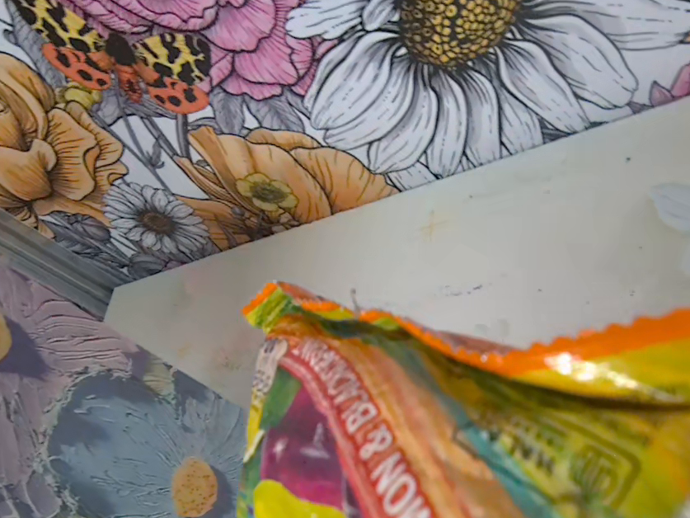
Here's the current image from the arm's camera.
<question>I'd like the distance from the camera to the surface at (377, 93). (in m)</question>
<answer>0.508 metres.</answer>
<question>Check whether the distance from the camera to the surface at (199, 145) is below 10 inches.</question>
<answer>No.</answer>
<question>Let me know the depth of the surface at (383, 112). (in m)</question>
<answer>0.524 metres.</answer>
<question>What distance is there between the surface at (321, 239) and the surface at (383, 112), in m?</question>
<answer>0.148 metres.</answer>
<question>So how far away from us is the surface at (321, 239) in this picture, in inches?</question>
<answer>24.1 inches.</answer>
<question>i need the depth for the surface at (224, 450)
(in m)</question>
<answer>0.382 metres.</answer>
